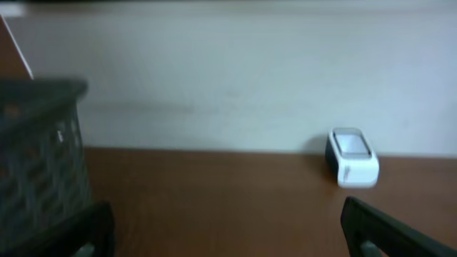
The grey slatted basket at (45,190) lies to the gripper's left.
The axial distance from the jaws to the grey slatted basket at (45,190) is 0.137 m.
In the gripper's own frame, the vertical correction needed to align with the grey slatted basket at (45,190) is 0.110 m down.
